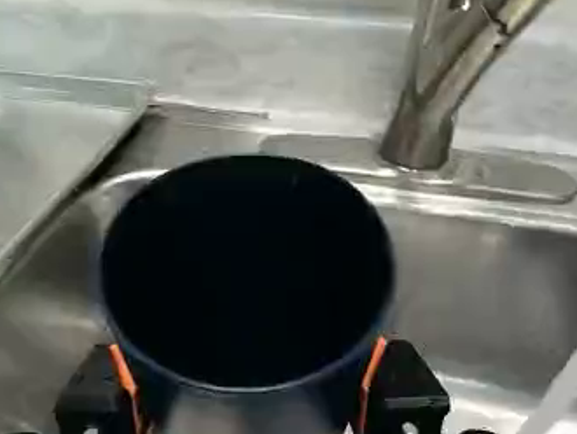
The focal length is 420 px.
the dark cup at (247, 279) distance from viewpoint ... 175 mm.
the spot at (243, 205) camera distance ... 158 mm.
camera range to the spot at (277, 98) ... 439 mm.
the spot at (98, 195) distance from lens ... 339 mm.
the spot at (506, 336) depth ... 392 mm.
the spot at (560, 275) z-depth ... 351 mm.
